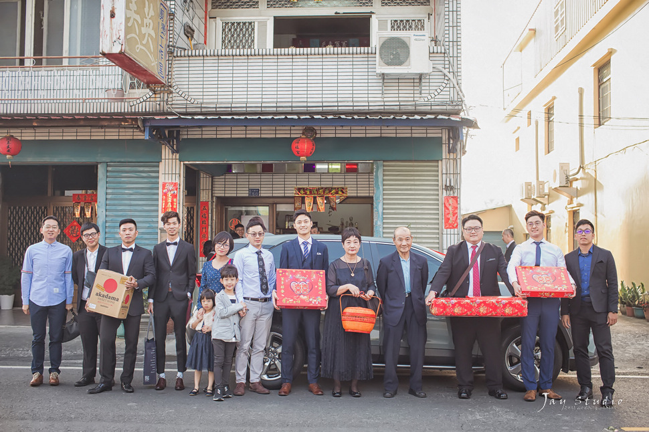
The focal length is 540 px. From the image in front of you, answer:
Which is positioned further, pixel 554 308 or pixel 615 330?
pixel 615 330

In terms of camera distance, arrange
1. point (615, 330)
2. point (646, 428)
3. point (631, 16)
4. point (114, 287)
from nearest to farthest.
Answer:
point (646, 428), point (114, 287), point (615, 330), point (631, 16)

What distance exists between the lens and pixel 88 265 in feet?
20.0

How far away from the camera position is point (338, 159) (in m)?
10.2

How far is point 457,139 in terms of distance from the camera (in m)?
9.75

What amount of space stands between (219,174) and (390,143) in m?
4.08

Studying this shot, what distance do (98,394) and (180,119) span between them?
510cm

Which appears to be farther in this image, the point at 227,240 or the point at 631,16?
the point at 631,16

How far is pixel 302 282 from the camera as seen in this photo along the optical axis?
557 centimetres

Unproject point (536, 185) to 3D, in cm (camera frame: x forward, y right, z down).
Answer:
(1912, 748, -107)

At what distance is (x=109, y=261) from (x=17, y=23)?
812 cm

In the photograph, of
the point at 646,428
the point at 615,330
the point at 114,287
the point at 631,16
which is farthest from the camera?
the point at 631,16

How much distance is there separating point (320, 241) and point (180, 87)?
18.3 ft

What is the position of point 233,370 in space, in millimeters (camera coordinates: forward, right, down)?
(7031, -1186, 2011)

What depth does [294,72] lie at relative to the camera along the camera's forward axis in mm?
10344

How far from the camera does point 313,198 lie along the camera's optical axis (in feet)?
39.3

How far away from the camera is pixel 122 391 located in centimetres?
584

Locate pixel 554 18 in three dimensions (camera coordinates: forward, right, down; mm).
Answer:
(18500, 7850, -6753)

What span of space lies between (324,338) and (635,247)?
10.2 metres

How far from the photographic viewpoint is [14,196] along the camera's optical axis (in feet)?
39.9

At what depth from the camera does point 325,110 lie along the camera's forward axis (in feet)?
33.3

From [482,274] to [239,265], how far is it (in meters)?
2.56

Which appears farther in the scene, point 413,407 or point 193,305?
point 193,305
